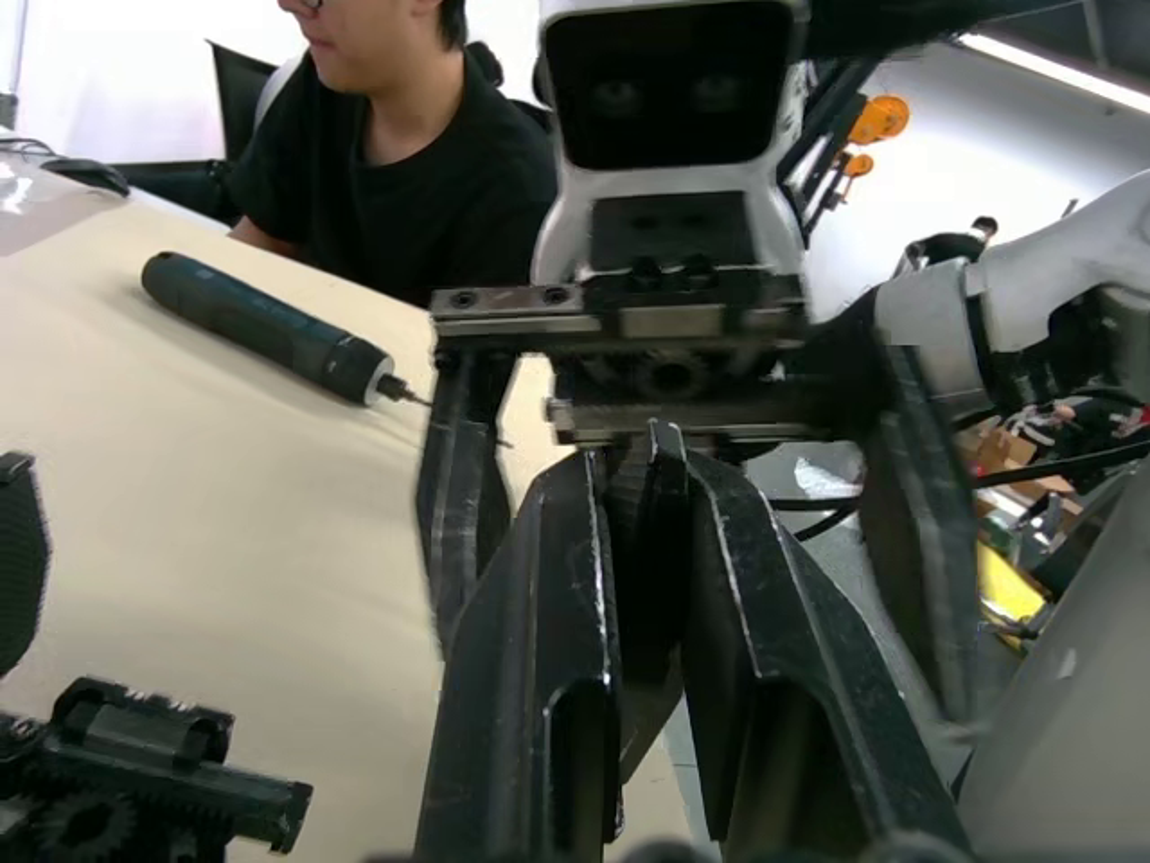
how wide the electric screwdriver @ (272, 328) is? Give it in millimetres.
Maybe 39 mm.

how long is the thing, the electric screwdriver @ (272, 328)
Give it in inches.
Approximately 7.7 in.

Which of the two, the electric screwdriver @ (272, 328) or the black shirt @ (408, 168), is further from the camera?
Looks like the black shirt.

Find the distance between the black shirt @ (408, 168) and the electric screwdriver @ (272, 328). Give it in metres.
roughly 0.448 m

